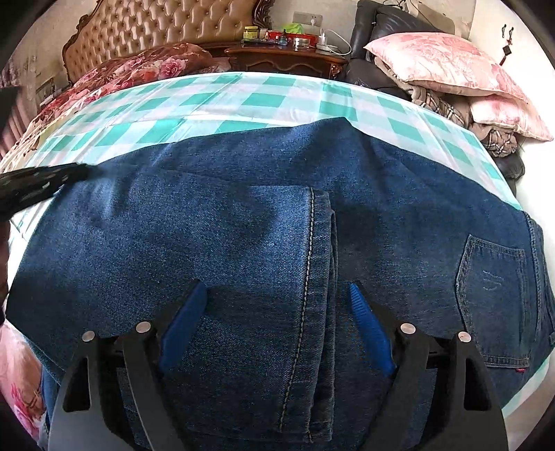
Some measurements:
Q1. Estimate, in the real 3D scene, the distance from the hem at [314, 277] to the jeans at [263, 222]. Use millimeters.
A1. 47 millimeters

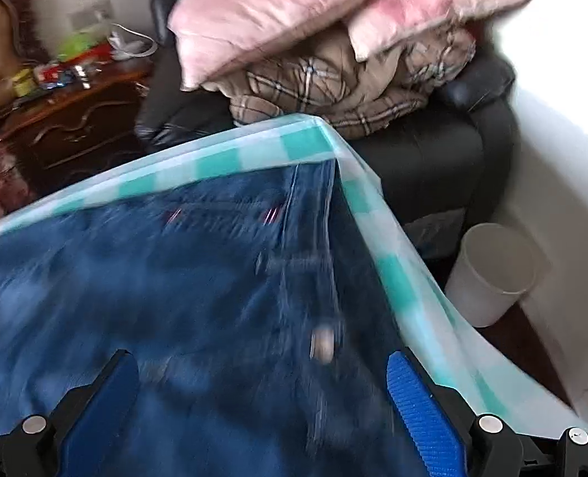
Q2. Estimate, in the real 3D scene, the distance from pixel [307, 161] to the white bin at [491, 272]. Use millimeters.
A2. 679 millimeters

